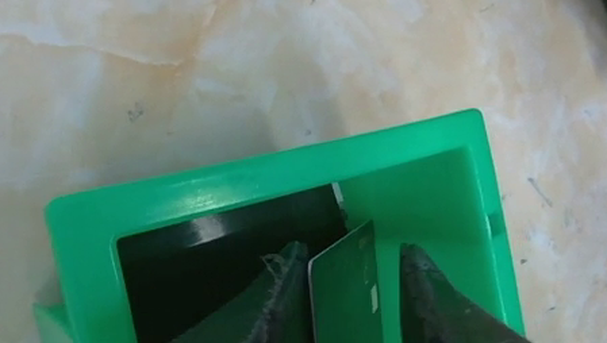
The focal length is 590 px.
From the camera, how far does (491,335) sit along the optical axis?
88mm

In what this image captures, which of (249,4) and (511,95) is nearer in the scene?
(249,4)

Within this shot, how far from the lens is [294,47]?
0.231m

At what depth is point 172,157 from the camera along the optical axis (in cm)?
20.3

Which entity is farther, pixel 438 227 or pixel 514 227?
pixel 514 227

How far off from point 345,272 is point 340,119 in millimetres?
88

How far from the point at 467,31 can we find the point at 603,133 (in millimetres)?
120

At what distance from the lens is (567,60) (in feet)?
1.051

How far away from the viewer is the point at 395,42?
257 millimetres

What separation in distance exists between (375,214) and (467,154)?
48mm

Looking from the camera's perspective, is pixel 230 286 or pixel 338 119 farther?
pixel 338 119

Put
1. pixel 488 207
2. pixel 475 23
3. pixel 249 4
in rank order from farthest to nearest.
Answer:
pixel 475 23, pixel 249 4, pixel 488 207

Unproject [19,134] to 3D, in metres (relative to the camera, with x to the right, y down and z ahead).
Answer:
(-0.084, -0.011, 0.181)

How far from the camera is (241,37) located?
220mm

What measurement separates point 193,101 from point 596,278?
0.249 metres

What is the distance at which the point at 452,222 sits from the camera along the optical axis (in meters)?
0.175

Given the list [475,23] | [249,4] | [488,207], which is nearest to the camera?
[488,207]

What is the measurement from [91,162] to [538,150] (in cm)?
22.2

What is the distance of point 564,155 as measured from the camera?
31.2cm

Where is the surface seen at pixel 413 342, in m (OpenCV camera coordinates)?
(0.020, 0.032, 0.106)

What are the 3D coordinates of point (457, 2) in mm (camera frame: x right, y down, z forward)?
(75, -82, 279)

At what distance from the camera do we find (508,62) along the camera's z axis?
0.295 m

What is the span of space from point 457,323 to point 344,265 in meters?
0.073
